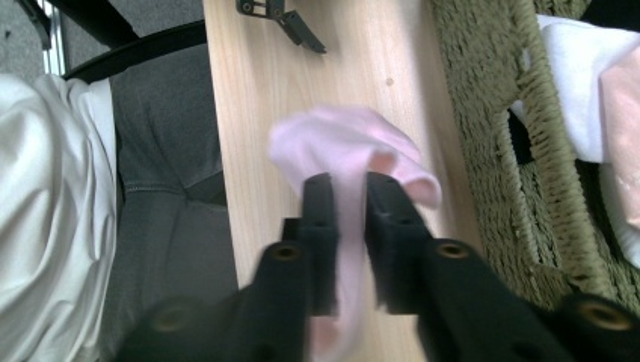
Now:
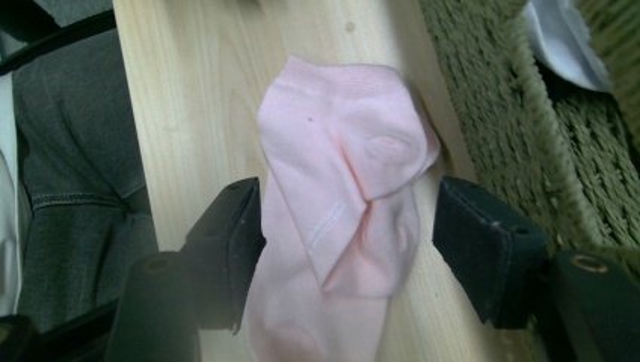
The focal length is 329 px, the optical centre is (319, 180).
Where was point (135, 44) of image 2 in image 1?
[223, 78]
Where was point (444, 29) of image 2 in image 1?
[459, 96]
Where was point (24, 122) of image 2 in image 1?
[120, 123]
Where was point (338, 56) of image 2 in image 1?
[378, 103]
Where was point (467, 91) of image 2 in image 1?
[471, 144]
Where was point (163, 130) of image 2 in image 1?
[241, 146]
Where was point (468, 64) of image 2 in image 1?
[473, 127]
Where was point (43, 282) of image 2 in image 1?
[130, 250]
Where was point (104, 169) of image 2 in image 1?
[176, 164]
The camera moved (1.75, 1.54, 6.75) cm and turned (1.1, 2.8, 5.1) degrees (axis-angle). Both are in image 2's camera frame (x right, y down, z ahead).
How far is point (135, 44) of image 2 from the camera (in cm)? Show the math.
In image 1: (223, 78)
Lens distortion: small
Corrected for the turn = (223, 78) rotated by (-1.1, -2.8, -5.1) degrees = (197, 93)
Parallax in x = 197 - 135 = 62 px
Pixels from centre = 197 - 319 = -122 px
Depth = (focal length * move right - pixels from centre * move ahead) / parallax = (329 * 1.75 - (-122) * 6.75) / 62 = (575.75 - (-823.5)) / 62 = 1399.25 / 62 = 22.6 cm
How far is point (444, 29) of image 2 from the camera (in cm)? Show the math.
In image 1: (459, 96)
Lens distortion: small
Corrected for the turn = (459, 96) rotated by (-1.1, -2.8, -5.1) degrees = (432, 93)
Parallax in y = 93 - 29 = 64 px
Pixels from centre = 93 - 180 = -87 px
Depth = (focal length * move down - pixels from centre * move ahead) / parallax = (329 * 1.54 - (-87) * 6.75) / 64 = (506.66 - (-587.25)) / 64 = 1093.91 / 64 = 17.1 cm
